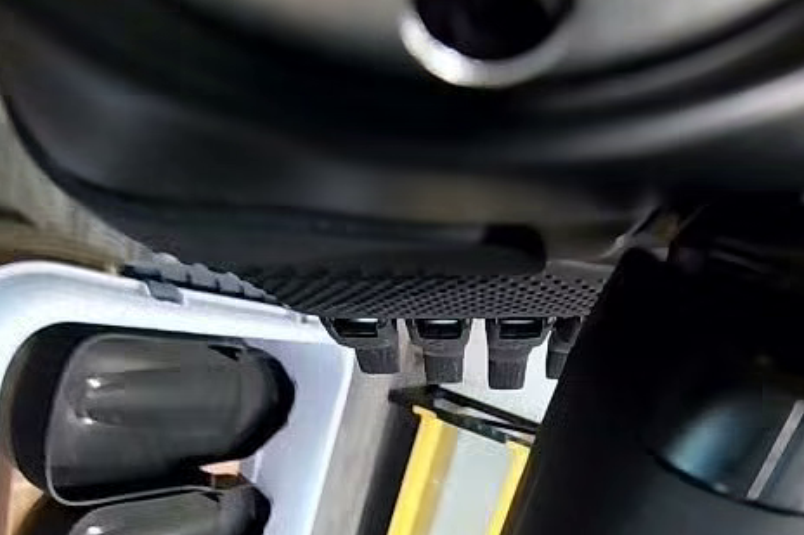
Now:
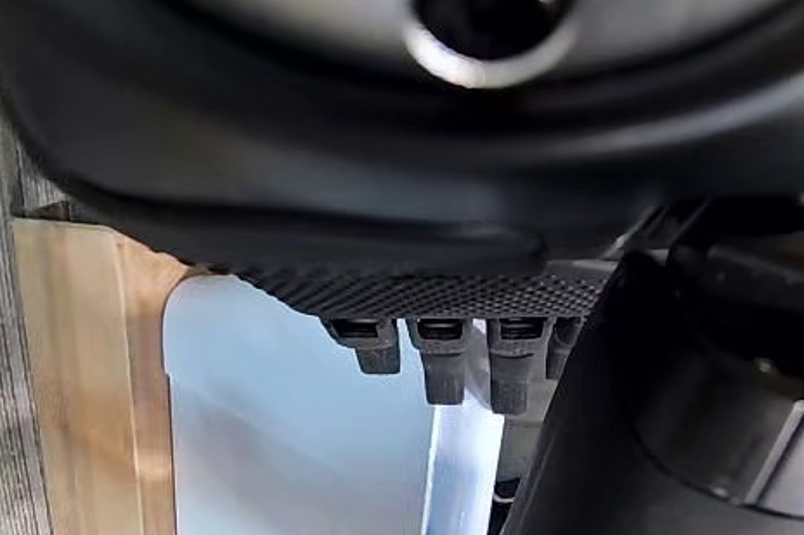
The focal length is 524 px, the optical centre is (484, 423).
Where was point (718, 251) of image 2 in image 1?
on the gripper
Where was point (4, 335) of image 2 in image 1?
out of view
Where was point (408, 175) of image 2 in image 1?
on the gripper
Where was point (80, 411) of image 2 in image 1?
out of view
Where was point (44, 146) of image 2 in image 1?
on the gripper
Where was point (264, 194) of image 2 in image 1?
on the gripper
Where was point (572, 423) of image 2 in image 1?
on the gripper
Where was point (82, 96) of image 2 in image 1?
on the gripper
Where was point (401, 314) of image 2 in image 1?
on the gripper
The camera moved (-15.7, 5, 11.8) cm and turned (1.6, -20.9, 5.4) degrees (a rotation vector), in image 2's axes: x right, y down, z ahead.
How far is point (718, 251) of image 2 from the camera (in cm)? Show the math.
In image 1: it moves with the camera, so can't triangulate
Estimated depth ≈ 5.3 cm
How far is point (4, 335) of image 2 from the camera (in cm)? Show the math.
In image 1: out of view, so can't triangulate
Estimated depth ≈ 47.4 cm
